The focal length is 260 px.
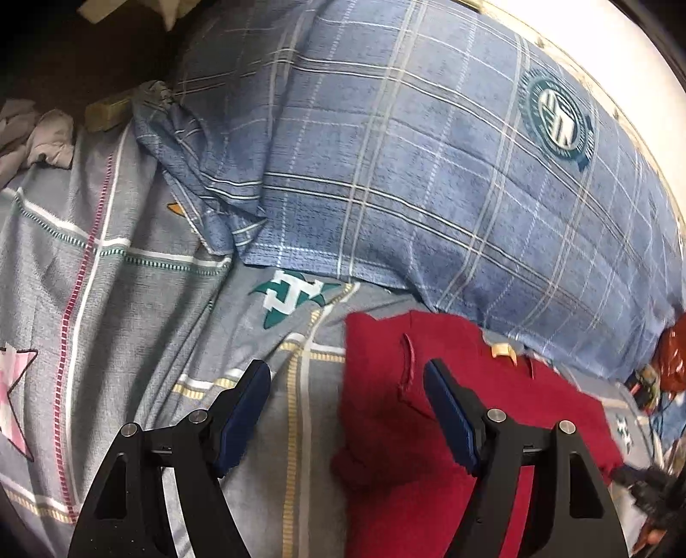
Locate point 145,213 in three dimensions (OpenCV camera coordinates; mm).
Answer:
(-198, -76, 201)

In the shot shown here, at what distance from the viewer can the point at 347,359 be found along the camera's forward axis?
22.2 cm

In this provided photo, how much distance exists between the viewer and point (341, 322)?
27.1cm

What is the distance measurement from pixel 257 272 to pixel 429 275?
8.43 inches

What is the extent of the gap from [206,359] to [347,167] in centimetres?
24.6

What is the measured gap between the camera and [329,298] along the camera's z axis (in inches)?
11.30

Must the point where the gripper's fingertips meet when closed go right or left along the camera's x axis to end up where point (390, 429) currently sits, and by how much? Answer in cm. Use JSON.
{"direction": "right", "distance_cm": 3.3}

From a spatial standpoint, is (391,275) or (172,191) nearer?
(172,191)

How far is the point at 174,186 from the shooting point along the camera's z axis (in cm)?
23.5

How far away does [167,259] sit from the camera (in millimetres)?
213

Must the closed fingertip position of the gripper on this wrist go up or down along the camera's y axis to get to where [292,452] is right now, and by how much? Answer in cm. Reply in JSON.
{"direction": "down", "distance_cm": 8.5}

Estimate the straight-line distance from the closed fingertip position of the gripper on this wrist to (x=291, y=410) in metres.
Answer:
0.097

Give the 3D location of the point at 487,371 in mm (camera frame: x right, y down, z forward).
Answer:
(156, 90, 254)

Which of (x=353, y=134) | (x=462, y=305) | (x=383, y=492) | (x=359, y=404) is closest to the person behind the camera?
(x=383, y=492)

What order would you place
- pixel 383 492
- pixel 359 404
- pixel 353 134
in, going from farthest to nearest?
1. pixel 353 134
2. pixel 359 404
3. pixel 383 492

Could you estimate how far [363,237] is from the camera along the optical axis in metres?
0.309

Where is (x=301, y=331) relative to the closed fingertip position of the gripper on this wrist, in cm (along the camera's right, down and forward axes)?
(-4.0, 0.4, 11.1)

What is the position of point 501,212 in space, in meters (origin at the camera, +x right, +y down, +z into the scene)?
(0.190, -0.094, 0.275)

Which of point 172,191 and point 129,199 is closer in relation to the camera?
point 129,199

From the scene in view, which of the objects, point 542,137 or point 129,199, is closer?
point 129,199

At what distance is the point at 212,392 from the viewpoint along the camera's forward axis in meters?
0.173

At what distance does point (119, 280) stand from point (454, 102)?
39.0cm

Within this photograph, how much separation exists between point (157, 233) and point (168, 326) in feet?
0.305

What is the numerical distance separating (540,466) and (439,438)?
0.403 ft

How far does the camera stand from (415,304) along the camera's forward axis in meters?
0.330

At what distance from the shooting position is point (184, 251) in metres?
0.232

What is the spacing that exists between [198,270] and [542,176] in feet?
1.446
